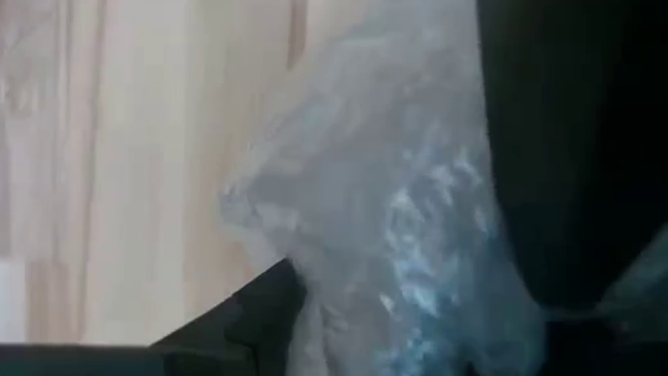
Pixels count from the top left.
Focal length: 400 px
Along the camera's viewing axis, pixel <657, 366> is 4.3cm out.
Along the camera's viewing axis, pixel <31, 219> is 14.9cm out.
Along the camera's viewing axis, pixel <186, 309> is 14.9cm out.
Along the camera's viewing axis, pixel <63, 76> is 14.4cm out.
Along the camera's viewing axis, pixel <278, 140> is 13.9cm out.
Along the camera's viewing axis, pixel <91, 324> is 15.1cm out.
